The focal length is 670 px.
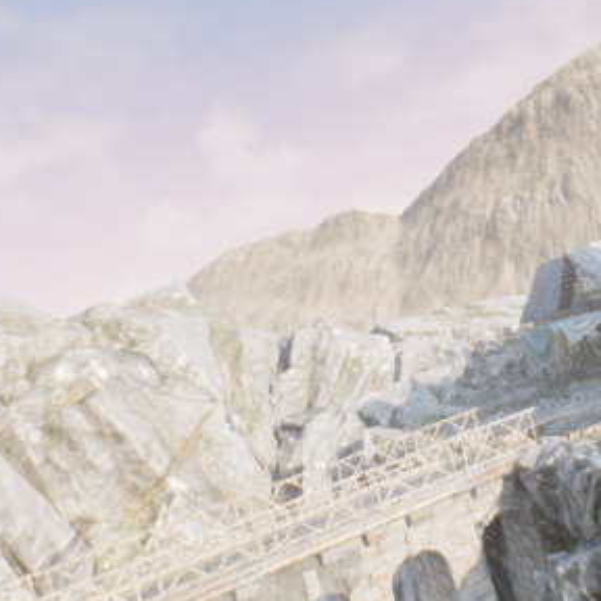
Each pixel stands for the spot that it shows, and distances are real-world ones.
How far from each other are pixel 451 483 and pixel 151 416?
2030cm

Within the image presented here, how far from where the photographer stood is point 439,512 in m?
21.0

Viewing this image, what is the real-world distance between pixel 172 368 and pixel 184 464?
20.0 ft

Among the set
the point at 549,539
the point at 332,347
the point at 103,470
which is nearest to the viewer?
the point at 549,539

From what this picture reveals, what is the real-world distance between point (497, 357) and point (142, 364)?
21.6 metres

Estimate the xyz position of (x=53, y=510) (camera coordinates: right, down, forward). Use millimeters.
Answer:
(-9993, 8422, 32004)

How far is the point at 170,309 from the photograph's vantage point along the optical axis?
144ft

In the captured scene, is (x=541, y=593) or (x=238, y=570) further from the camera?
(x=541, y=593)

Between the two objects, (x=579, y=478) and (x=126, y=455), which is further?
(x=126, y=455)

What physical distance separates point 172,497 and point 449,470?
1641cm

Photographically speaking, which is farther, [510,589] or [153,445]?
[153,445]

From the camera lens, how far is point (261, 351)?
4597cm

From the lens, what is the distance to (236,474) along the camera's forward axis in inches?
1481

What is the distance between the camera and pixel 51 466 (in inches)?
1342

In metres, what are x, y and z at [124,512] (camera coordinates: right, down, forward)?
(-7.62, 9.26, 34.17)

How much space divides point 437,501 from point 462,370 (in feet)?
79.7

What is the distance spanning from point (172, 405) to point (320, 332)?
37.2 feet

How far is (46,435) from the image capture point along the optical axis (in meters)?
34.8

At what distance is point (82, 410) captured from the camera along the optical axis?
35381 mm

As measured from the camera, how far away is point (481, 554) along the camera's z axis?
21.0m

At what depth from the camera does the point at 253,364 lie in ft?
146

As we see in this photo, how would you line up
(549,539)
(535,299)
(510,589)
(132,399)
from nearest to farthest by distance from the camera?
1. (549,539)
2. (510,589)
3. (132,399)
4. (535,299)

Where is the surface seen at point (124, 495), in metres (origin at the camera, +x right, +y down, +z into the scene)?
(-7.75, 8.64, 34.57)
